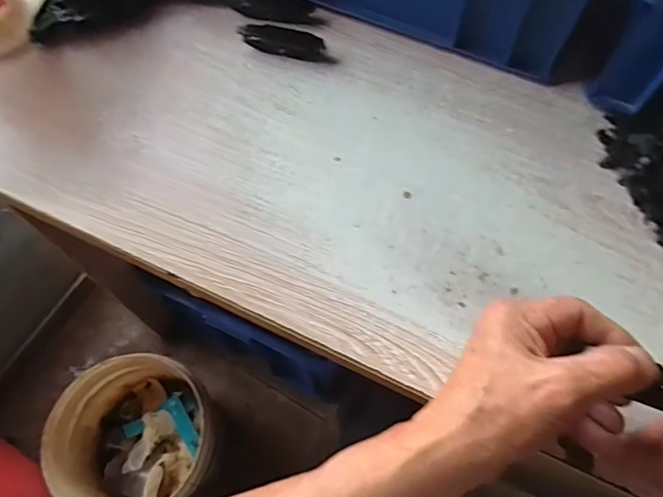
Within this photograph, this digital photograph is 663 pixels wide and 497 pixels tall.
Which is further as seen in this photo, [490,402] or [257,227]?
[257,227]

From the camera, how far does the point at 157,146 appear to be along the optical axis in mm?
422

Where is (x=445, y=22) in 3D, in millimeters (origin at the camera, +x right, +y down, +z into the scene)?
(100, -199, 439)

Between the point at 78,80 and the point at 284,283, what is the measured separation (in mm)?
285

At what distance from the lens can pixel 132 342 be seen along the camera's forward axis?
1100 mm

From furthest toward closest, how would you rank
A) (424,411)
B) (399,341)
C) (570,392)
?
(399,341) → (424,411) → (570,392)

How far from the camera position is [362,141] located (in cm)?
41.9

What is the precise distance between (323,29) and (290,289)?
0.252 m

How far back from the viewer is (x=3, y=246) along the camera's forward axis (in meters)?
1.167

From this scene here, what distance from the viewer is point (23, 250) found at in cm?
114.7

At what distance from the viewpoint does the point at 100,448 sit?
92.4cm

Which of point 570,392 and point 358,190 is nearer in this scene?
point 570,392

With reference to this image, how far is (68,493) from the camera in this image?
79.3 cm

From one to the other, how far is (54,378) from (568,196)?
1.088 metres

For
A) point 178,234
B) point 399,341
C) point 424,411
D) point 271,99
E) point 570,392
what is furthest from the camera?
point 271,99

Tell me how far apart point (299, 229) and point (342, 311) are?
0.243ft

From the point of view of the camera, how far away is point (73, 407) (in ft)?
2.830

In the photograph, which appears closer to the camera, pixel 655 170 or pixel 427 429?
pixel 427 429

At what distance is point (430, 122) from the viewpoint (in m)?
0.430

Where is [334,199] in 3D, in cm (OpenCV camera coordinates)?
(0.2, -3.9, 39.5)

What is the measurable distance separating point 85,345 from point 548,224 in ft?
3.413

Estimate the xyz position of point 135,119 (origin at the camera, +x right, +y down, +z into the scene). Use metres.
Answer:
(-0.172, -0.113, 0.437)

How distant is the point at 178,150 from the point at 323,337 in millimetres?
203
